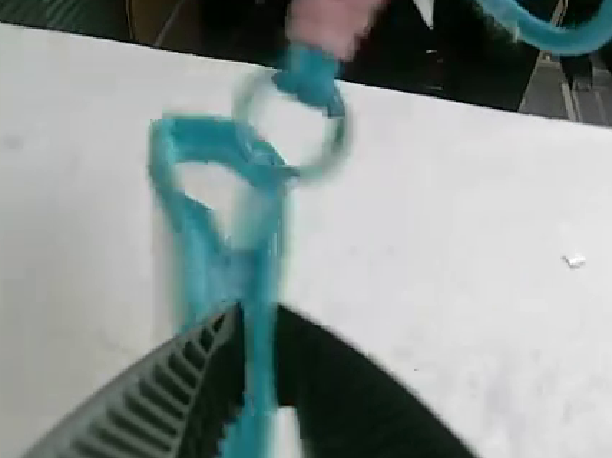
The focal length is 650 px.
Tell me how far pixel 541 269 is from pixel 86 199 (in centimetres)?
31.6

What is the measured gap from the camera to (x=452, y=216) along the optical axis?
475 mm

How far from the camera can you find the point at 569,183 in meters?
0.513

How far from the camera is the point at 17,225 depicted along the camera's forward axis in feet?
1.383

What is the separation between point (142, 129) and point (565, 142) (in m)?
0.347

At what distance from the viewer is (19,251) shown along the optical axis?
1.340 ft

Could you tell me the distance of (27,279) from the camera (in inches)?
15.59

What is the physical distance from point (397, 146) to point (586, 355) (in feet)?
0.667

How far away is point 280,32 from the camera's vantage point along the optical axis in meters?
1.811

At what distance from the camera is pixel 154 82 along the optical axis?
1.756 feet

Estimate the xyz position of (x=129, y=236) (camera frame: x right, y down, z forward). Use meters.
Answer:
(-0.117, 0.005, 0.427)

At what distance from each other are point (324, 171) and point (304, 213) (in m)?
0.047

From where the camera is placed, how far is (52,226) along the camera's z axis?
424 mm

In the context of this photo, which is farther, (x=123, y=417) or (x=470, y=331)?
(x=470, y=331)

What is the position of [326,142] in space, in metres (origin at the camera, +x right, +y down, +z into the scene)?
(0.016, -0.069, 0.512)

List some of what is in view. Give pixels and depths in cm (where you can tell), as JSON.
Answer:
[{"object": "blue strap", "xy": [225, 202], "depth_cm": 45.8}, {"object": "ring", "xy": [300, 123]}]

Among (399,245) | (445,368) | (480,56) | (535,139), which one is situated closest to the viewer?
(445,368)

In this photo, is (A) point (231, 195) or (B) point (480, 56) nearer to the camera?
(A) point (231, 195)
